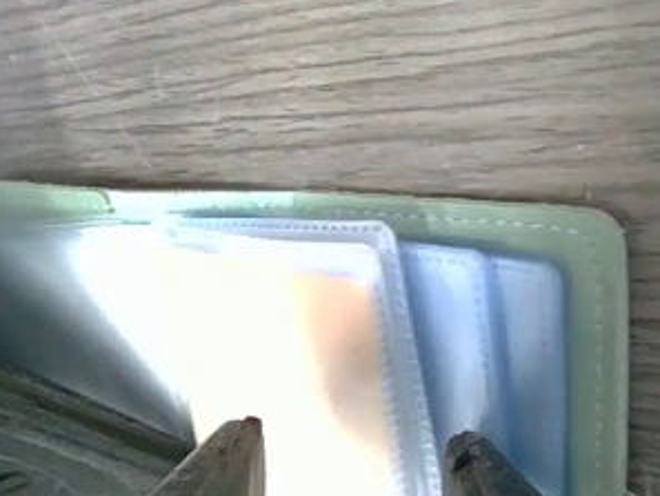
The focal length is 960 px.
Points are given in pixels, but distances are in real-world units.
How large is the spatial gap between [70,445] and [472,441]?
3.28 inches

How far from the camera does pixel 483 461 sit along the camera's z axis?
0.122 metres

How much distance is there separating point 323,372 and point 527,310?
0.135 feet

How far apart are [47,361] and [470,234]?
0.413ft

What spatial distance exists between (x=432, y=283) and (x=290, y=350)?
34mm

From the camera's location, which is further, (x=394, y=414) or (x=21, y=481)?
(x=21, y=481)

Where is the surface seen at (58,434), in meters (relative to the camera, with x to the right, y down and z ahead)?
(-0.050, 0.035, 0.178)

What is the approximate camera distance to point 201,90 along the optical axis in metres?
0.173

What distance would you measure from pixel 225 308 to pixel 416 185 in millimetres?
47

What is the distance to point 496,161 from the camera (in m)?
0.137

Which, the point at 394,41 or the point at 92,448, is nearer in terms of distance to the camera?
the point at 394,41

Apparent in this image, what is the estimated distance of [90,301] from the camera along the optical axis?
208 millimetres

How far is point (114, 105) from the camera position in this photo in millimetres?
189

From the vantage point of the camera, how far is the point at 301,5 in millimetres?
153

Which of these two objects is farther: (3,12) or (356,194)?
(3,12)

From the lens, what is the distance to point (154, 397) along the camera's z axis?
0.668 ft

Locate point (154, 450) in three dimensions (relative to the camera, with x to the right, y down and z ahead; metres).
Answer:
(-0.035, 0.040, 0.189)

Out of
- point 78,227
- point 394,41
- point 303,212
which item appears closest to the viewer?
point 394,41

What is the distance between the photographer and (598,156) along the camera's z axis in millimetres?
127

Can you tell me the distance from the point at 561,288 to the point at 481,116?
0.027 m

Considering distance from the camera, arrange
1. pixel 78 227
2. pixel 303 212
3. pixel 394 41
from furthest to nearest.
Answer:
pixel 78 227
pixel 303 212
pixel 394 41

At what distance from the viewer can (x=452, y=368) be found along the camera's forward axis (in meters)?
0.145

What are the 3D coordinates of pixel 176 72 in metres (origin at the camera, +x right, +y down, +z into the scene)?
(-0.027, -0.031, 0.175)
